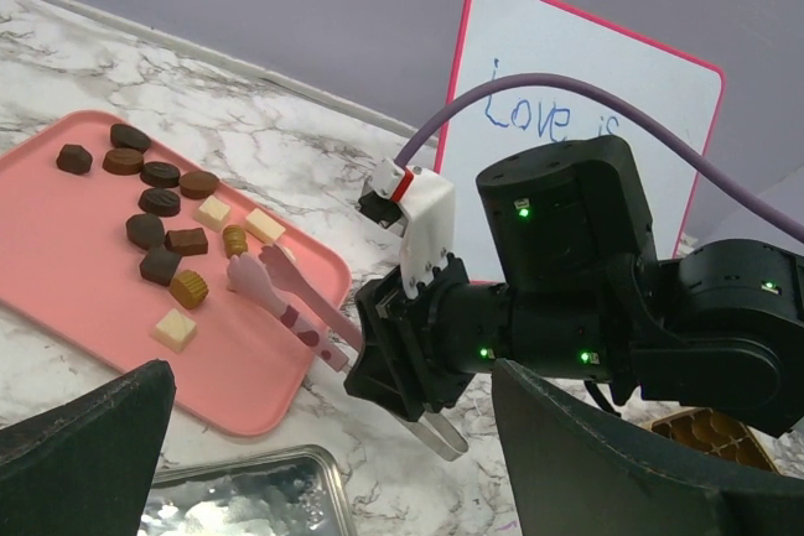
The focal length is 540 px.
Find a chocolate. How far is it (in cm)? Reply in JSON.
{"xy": [160, 203], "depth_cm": 47.6}
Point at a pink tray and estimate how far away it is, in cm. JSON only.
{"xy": [21, 229], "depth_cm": 41.9}
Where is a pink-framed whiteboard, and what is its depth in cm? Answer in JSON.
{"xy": [520, 36], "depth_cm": 53.1}
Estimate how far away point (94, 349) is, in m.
0.387
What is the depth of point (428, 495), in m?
0.448
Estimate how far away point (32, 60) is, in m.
0.526
